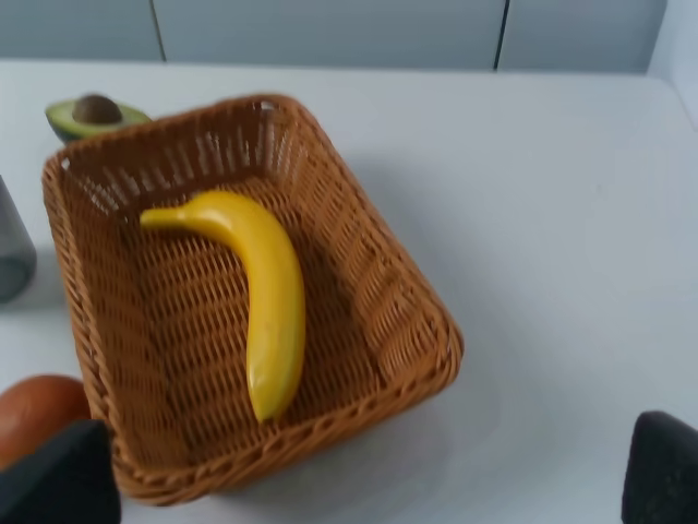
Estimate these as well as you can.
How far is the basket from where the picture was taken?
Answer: 407 mm
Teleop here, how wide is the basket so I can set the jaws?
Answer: 202 mm
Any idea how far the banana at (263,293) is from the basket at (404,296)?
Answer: 89 mm
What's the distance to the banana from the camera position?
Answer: 416 mm
